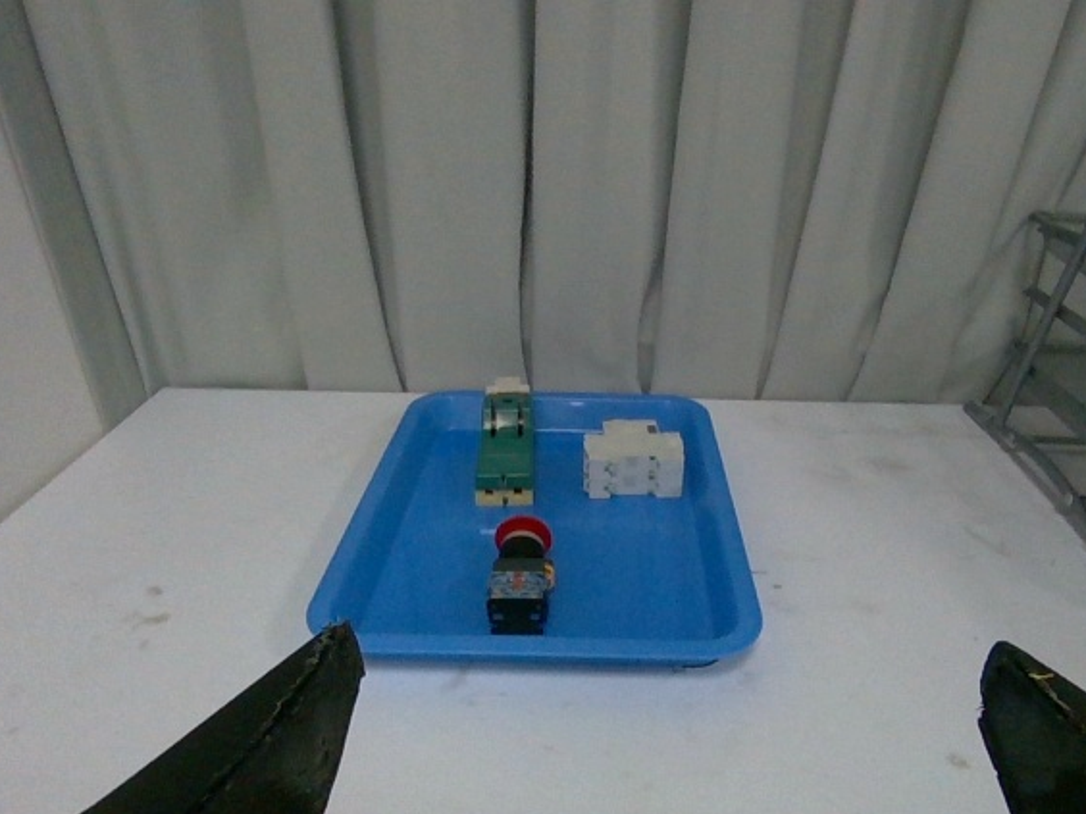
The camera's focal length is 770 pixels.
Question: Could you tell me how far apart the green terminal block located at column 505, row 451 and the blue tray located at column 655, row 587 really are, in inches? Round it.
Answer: Straight line: 7 in.

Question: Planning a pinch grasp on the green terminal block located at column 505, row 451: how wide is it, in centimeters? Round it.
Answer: I'd say 4 cm.

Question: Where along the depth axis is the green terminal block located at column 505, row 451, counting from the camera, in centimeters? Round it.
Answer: Approximately 62 cm.

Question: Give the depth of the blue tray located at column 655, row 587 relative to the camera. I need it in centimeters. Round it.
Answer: It's 52 cm away.

